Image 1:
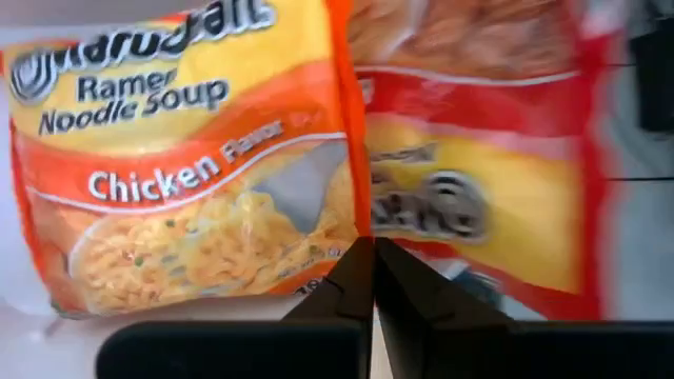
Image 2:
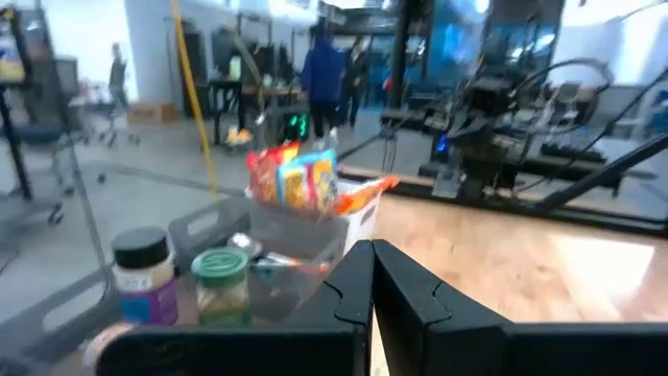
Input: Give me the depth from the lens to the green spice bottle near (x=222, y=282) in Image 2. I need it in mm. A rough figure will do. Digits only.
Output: 262
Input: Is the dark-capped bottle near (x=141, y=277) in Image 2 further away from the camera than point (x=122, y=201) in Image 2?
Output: Nope
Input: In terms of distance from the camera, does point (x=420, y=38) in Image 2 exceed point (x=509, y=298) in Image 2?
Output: Yep
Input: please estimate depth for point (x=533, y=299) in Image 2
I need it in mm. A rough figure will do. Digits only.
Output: 432
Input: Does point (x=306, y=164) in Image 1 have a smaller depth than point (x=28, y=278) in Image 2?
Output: Yep
